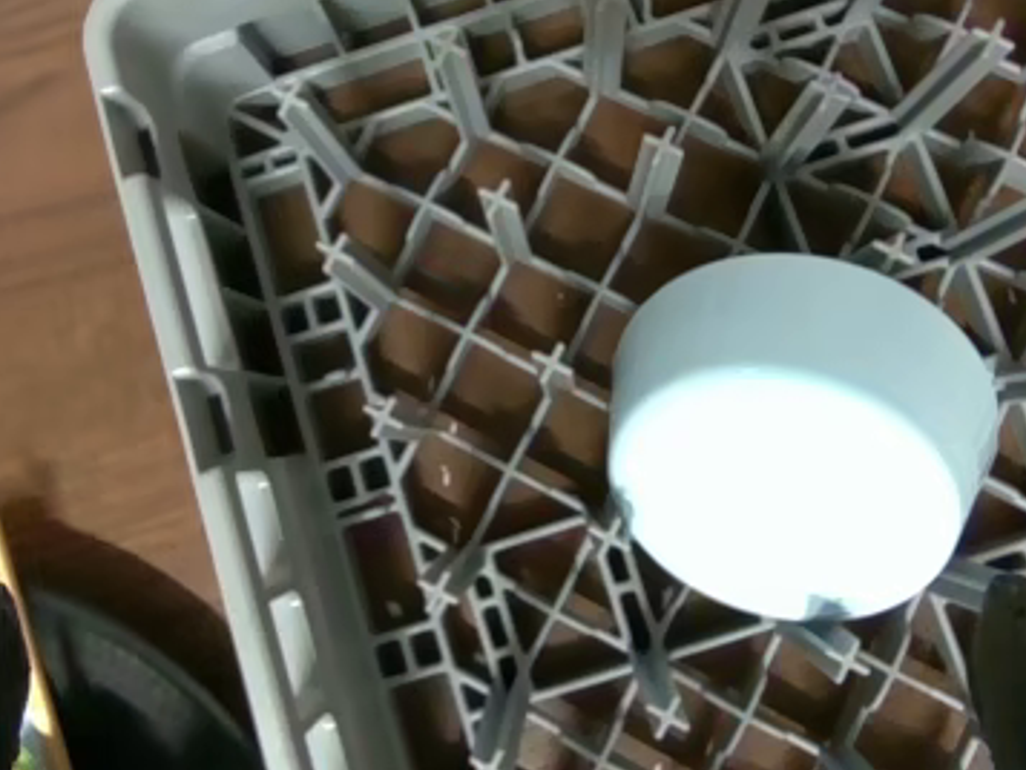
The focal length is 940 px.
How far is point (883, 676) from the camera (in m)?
0.331
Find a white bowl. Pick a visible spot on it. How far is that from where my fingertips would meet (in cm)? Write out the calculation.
Where the fingertips would meet: pixel (495, 660), depth ≈ 9.5 cm
White bowl: pixel (803, 426), depth ≈ 24.8 cm
Forward = object depth - fingertip depth = 24.8 - 9.5 = 15.3 cm
Right of the fingertips ≈ 8.2 cm
Down from the fingertips ≈ -0.6 cm
Total distance = sqrt(forward^2 + right^2 + down^2) = sqrt(15.3^2 + 8.2^2 + (-0.6)^2) = 17.4 cm
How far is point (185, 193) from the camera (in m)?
0.320
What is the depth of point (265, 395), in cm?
34.1
